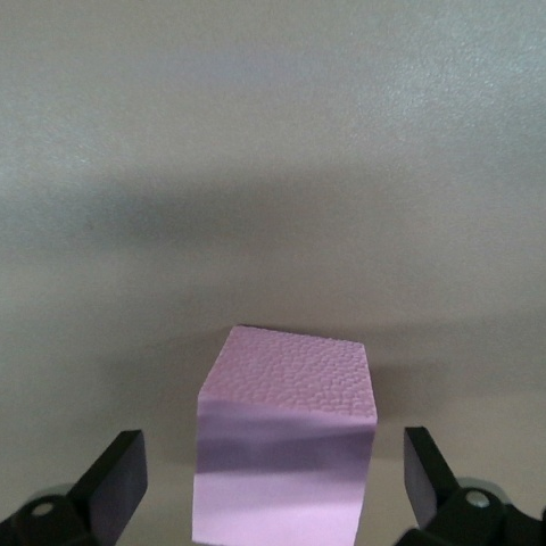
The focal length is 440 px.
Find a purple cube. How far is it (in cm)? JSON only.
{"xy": [286, 431], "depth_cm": 13.7}
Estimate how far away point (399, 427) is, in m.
0.206
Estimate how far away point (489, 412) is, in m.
0.201
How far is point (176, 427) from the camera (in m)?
0.212
